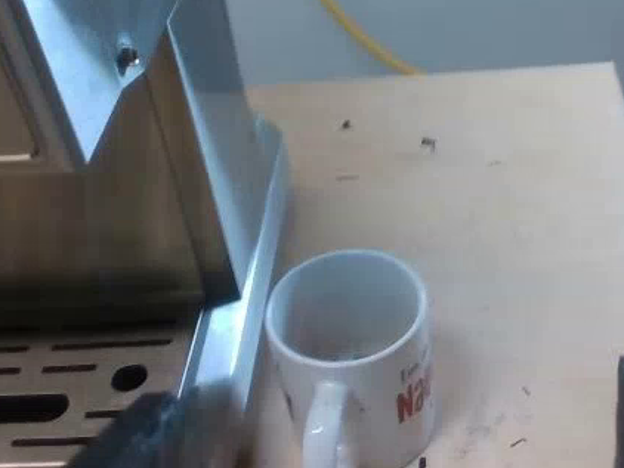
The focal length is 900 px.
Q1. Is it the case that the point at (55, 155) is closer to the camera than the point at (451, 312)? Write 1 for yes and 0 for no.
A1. 1

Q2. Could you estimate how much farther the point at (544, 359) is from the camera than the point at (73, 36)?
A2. Around 0.194 m.

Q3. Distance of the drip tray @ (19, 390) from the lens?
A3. Around 0.495 m.

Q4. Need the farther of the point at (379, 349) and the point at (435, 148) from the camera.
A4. The point at (435, 148).

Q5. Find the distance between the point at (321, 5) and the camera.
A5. Around 1.342 m.

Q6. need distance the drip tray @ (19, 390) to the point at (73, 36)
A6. Around 0.233 m.

